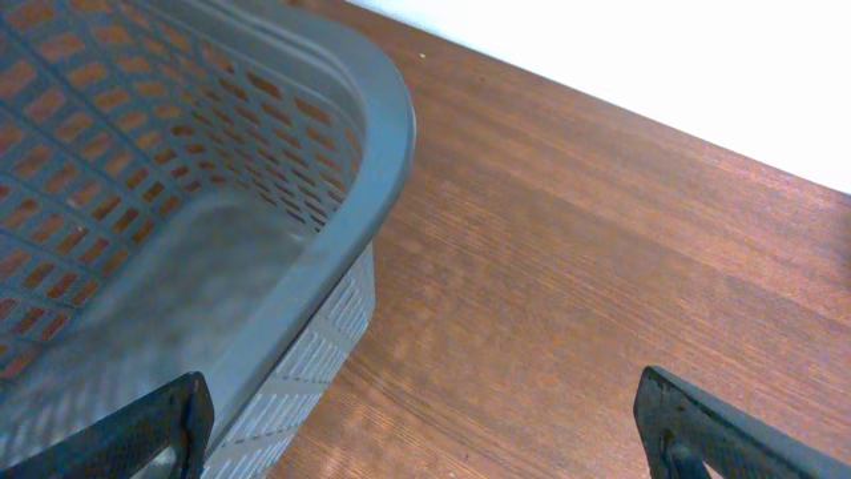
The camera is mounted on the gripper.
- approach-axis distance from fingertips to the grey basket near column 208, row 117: 28.0 centimetres
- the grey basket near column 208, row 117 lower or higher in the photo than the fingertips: Higher
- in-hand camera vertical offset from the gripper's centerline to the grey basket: Up: 0.9 centimetres
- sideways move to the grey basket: Left: 17.6 centimetres
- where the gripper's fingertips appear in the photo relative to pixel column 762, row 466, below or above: Above
